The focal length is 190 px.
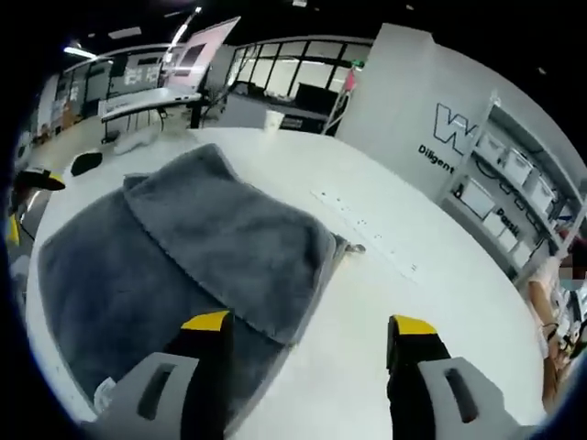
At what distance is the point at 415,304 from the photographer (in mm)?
149

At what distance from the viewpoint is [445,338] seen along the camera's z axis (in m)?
0.12
